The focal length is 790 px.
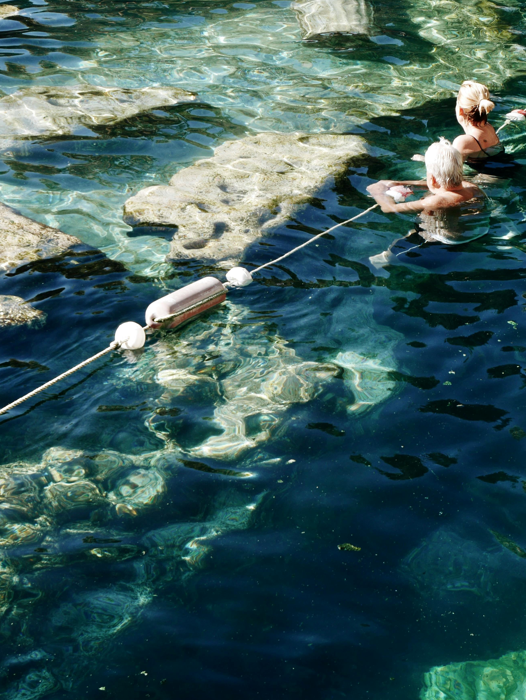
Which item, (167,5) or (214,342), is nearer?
(214,342)

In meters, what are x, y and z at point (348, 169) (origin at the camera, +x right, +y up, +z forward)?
(0.79, 1.67, 7.24)

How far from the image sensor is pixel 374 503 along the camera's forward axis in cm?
404

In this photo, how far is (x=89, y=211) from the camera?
6.62 meters

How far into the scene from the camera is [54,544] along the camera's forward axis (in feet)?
12.6

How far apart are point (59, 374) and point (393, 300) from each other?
2337mm

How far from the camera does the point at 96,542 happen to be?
3840 millimetres

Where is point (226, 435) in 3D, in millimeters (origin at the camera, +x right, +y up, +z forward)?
(-206, -480, 4495)

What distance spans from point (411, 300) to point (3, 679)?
355 cm

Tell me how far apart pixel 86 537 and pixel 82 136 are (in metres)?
4.93

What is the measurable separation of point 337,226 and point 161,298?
71.4 inches

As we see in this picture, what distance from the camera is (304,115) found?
27.1ft

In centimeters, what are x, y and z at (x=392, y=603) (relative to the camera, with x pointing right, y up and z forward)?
(58, -114, 358)

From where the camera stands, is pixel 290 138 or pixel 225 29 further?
pixel 225 29

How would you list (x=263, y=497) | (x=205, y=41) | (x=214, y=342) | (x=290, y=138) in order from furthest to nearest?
(x=205, y=41), (x=290, y=138), (x=214, y=342), (x=263, y=497)

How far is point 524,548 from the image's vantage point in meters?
3.84

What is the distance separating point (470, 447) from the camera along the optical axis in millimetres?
4373

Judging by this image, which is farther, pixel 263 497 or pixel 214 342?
pixel 214 342

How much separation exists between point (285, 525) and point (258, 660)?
0.75 metres

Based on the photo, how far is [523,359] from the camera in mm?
4988

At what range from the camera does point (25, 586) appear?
3.63 m

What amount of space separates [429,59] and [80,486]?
773cm

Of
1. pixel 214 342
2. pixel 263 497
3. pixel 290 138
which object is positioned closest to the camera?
pixel 263 497
